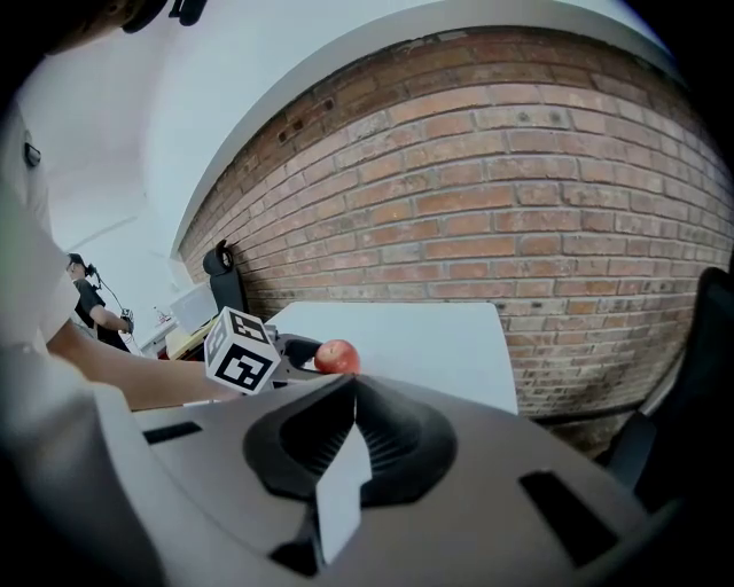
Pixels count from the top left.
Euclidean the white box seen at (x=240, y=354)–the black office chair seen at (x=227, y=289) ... 86 centimetres
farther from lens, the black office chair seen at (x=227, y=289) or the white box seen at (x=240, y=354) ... the black office chair
